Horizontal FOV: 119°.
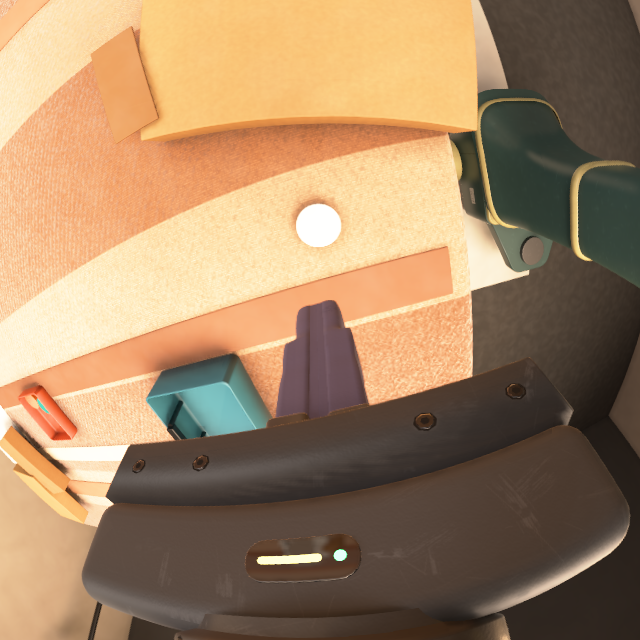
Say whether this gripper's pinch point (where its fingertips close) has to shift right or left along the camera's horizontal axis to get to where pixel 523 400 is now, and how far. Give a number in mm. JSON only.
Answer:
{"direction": "right", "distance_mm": 40}

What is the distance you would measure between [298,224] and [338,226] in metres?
0.040

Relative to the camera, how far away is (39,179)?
0.819 feet

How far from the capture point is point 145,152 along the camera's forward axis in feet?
0.839

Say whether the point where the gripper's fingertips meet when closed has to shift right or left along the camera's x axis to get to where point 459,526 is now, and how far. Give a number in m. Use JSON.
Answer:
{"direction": "right", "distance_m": 0.020}

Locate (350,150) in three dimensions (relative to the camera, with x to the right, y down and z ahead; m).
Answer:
(0.030, -0.165, 0.267)

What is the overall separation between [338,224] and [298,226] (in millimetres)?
40

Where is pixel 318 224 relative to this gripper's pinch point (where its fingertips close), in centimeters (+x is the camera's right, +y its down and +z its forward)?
(-0.2, -9.5, 14.2)

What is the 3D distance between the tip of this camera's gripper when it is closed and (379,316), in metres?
0.217

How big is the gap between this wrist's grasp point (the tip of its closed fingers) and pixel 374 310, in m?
0.207

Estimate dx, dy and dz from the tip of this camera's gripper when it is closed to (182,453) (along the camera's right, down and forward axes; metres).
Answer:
(-0.035, 0.033, -0.087)

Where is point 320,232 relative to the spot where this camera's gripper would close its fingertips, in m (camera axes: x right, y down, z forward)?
(0.000, -0.087, 0.146)

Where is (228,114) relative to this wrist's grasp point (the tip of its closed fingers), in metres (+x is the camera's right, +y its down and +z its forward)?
(-0.076, -0.169, 0.053)

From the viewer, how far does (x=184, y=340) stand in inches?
14.44

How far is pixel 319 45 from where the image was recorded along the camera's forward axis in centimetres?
17.8

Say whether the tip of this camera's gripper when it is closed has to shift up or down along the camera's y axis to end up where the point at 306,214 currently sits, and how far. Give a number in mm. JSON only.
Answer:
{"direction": "up", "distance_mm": 104}

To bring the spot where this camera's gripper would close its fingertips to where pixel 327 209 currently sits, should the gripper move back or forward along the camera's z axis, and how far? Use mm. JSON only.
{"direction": "forward", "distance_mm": 134}

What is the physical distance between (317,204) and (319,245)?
42 mm

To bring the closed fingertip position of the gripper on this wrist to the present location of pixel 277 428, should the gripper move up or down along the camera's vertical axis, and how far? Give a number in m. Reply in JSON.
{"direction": "down", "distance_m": 0.025}

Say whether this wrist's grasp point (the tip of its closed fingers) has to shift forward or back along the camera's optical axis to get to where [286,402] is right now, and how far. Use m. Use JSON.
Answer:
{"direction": "back", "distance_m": 0.061}
